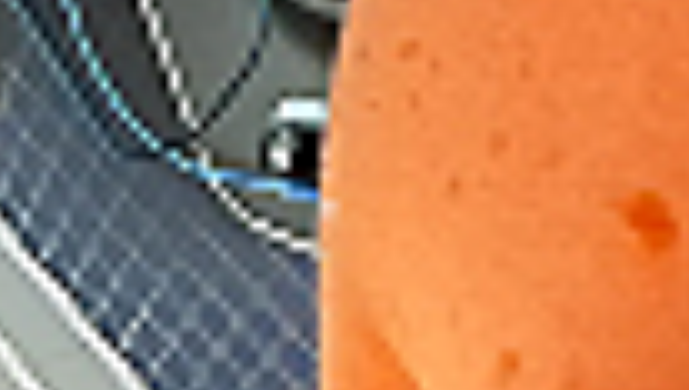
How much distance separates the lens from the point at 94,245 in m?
1.064

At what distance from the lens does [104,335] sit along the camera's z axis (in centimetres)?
111.0

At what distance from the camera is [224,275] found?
0.954 meters

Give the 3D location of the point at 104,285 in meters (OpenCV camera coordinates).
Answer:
(-0.280, 0.106, 1.078)

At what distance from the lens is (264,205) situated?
0.492 meters

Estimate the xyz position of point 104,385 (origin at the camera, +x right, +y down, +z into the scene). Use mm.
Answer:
(-282, 226, 1090)

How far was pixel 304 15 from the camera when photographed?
1.508 feet

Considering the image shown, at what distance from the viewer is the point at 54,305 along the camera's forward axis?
1.135 m

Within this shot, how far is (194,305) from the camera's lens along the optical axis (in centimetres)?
99.7

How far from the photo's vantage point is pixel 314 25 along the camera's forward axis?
1.500 ft

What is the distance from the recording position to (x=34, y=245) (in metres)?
1.137

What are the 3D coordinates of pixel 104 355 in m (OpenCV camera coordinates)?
(-0.289, 0.195, 1.117)
